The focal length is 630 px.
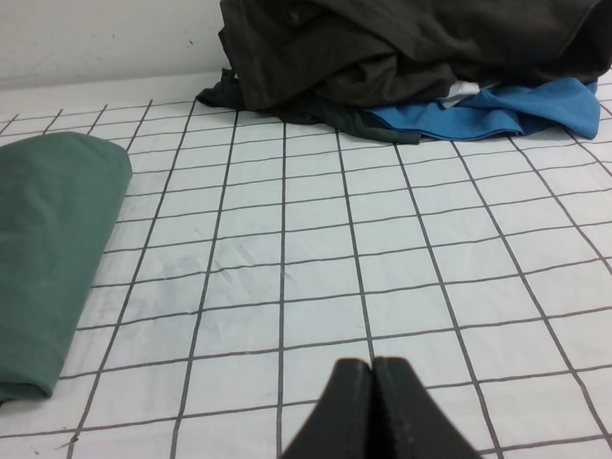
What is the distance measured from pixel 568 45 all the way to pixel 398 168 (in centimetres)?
20.1

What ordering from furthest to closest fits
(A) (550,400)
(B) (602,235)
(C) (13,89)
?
(C) (13,89) → (B) (602,235) → (A) (550,400)

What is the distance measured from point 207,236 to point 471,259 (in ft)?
0.617

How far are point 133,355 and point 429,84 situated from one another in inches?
13.60

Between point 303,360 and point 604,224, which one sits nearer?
point 303,360

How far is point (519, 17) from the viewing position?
0.524 metres

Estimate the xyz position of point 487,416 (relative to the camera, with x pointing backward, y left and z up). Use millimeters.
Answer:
(-293, -86, -89)

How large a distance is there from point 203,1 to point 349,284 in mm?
458

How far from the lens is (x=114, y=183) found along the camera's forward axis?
1.584 ft

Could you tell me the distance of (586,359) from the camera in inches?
12.40

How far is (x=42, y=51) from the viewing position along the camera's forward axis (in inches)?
29.58

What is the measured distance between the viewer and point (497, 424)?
11.34 inches

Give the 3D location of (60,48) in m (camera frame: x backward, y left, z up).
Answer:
(-0.750, 0.278, 0.207)

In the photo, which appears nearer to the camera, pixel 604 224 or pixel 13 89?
pixel 604 224

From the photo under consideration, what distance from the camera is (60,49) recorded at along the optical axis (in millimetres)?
751

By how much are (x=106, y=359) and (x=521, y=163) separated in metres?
0.336

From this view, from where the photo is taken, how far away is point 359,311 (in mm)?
369

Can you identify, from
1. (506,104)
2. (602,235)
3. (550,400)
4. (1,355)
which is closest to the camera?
(550,400)

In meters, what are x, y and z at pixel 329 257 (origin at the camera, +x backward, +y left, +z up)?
(-0.420, -0.016, -0.019)

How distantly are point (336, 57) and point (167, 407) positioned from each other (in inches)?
13.96

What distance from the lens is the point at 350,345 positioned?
0.347 meters

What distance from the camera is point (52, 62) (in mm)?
760

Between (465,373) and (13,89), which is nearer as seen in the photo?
(465,373)
